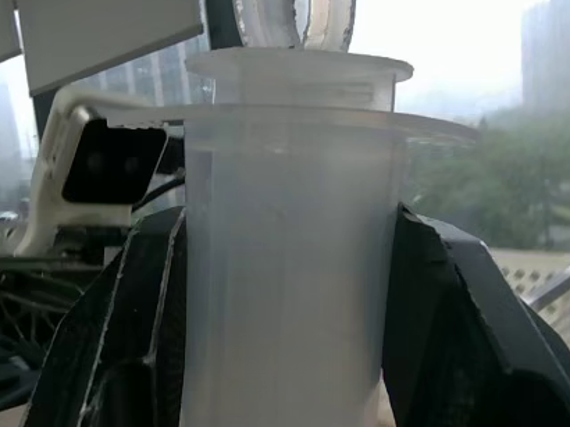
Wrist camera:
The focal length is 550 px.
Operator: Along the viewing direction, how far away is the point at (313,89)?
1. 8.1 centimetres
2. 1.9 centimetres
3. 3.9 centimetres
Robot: 1
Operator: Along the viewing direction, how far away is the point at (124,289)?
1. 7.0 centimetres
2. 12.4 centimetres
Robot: 1
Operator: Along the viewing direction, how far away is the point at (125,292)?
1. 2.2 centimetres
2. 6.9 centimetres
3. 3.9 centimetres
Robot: 2
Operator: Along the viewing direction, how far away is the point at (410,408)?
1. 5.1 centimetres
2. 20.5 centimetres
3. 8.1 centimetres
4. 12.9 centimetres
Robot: 3
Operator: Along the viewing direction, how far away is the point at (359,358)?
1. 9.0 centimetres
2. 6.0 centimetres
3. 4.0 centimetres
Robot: 1
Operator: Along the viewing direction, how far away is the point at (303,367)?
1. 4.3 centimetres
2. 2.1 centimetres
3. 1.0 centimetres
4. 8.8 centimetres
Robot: 4
